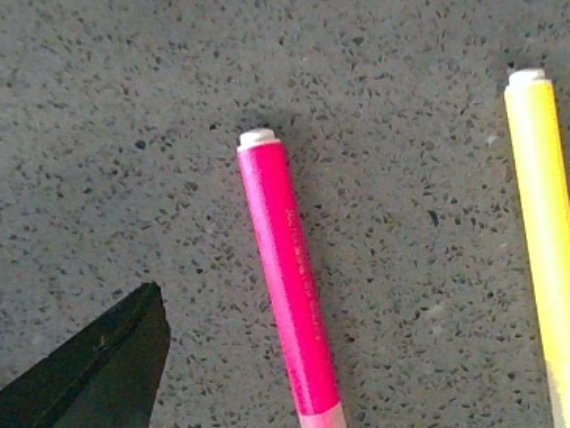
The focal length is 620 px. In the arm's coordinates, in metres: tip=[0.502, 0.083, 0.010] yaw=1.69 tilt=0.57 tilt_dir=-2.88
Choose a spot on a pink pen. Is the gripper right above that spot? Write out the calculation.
Pink pen: pixel (263, 161)
Going straight down, the gripper lands at: (411, 246)
Offset right in the picture ≈ -0.047 m
Offset up in the picture ≈ 0.027 m
Picture right, in the arm's axes = (cos(yaw), sin(yaw)) = (cos(1.69), sin(1.69)) = (-0.119, 0.993)
Picture up, in the arm's axes = (-sin(yaw), cos(yaw)) = (-0.993, -0.119)
Move = offset right × picture right + offset up × picture up = -0.047 × (-0.119, 0.993) + 0.027 × (-0.993, -0.119) = (-0.021, -0.050) m
Goal = tip + move = (0.502, 0.083) + (-0.021, -0.050) = (0.481, 0.033) m
Length of the move = √((-0.021)² + (-0.050)²) = 0.054 m
Lined up (within 0.02 m)? 0.054 ≥ 0.02, so no
